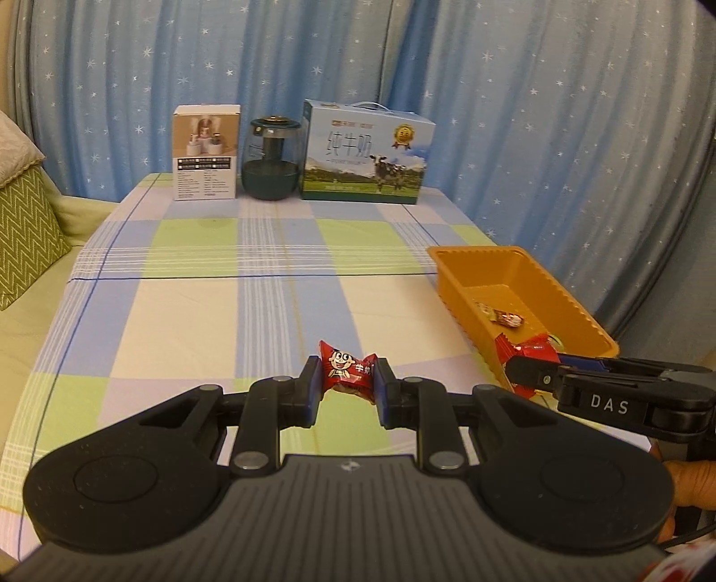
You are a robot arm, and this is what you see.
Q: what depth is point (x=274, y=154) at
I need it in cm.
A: 64 cm
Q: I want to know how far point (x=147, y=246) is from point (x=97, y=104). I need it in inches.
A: 34 in
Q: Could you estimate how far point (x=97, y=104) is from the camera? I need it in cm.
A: 80 cm
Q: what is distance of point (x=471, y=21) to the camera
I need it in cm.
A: 65 cm
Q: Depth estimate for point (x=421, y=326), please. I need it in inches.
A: 17 in
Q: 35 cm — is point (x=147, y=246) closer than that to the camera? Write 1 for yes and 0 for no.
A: 0
